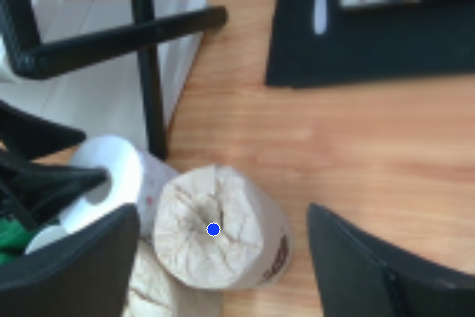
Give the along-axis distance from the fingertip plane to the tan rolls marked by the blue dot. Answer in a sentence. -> For the fingertips to be even with the tan rolls marked by the blue dot, the arm must advance 0.062 m.
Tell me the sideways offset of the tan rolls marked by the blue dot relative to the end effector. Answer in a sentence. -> Centering the tool tip on the tan rolls marked by the blue dot calls for a sideways translation of 0.007 m left.
